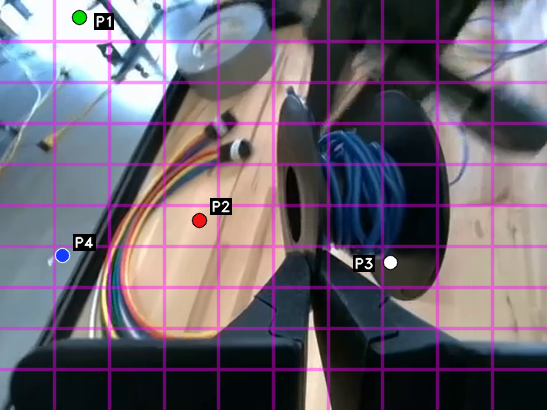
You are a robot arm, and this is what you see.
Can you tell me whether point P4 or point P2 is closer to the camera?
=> point P2
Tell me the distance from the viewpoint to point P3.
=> 13.0 centimetres
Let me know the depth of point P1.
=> 349.7 centimetres
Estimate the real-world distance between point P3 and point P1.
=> 427.4 centimetres
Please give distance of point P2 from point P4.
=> 165.7 centimetres
